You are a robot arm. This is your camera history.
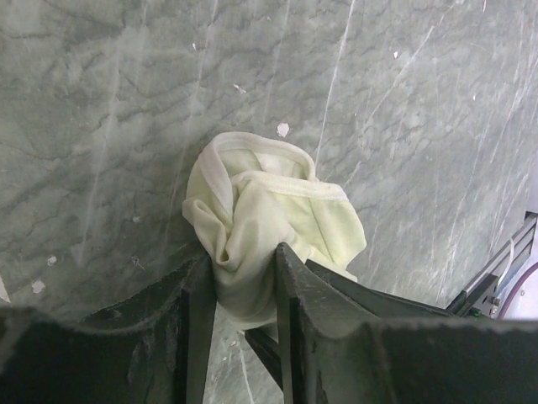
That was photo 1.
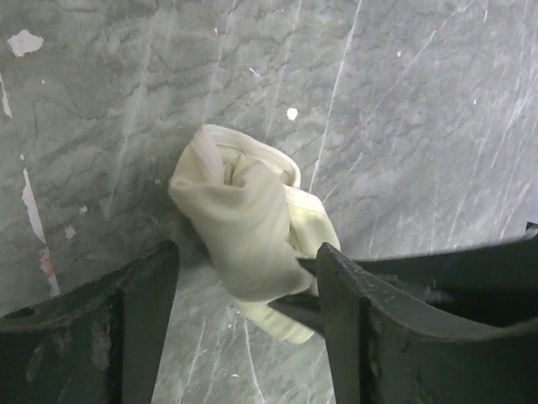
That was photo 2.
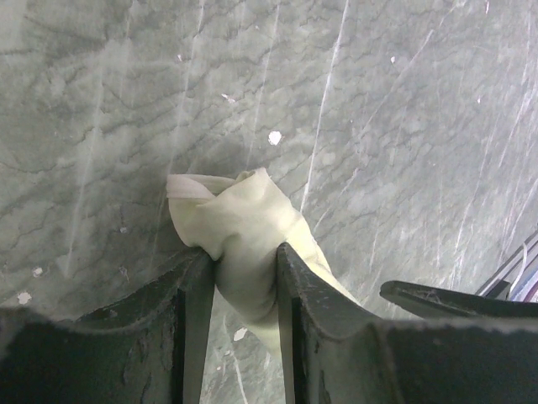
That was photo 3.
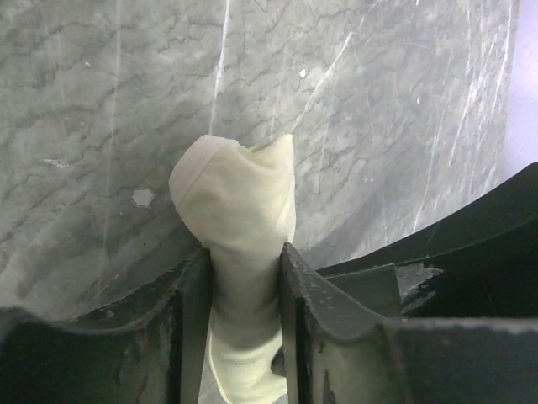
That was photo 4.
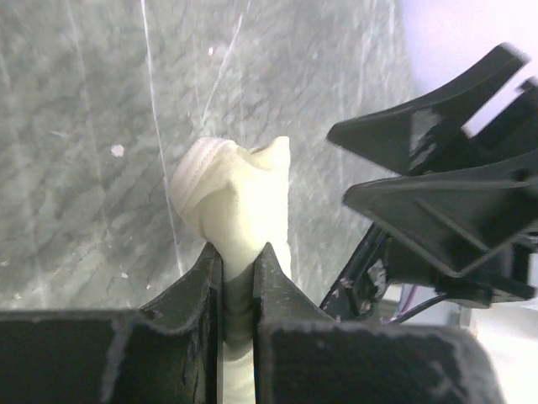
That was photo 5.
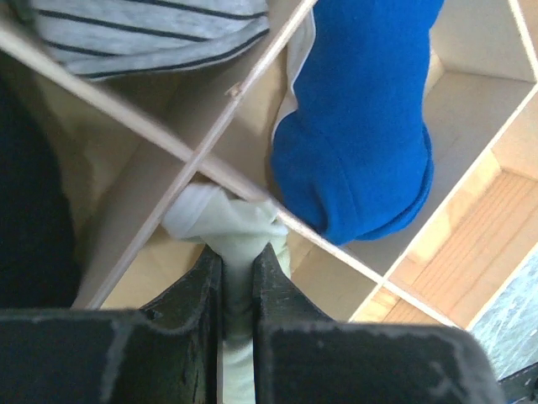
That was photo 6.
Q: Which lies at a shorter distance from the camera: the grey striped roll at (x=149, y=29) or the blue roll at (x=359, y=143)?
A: The nearer one is the grey striped roll.
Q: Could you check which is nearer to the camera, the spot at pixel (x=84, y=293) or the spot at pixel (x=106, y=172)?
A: The spot at pixel (x=84, y=293) is closer to the camera.
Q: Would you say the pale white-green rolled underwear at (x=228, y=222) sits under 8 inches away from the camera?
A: Yes.
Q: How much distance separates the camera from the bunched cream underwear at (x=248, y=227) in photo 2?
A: Depth: 5.5 inches.
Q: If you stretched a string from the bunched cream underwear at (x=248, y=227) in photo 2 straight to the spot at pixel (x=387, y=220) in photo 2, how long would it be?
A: Roughly 6.2 inches in a straight line.
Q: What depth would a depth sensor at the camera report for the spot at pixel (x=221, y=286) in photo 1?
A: Depth: 5.2 inches.
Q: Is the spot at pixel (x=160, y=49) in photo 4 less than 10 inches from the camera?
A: Yes.
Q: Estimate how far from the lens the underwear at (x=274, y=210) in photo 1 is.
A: It's about 5.6 inches away.
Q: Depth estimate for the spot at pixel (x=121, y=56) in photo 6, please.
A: Approximately 3.1 inches.
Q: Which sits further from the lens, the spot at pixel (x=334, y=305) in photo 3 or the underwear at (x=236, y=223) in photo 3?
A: The farther one is the underwear at (x=236, y=223) in photo 3.
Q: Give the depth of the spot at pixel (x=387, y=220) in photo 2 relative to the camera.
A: Estimated at 10.4 inches.
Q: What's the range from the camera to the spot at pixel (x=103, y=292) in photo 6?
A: I'd estimate 4.1 inches.
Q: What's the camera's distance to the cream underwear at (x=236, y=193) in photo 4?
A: The depth is 4.9 inches.
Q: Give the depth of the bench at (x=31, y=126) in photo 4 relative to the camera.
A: Its depth is about 3.9 inches.
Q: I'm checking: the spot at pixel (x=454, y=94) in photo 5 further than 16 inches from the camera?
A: No.
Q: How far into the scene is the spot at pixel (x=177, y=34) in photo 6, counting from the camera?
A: Approximately 3.2 inches.
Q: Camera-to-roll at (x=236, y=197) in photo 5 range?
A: 4.6 inches from the camera.
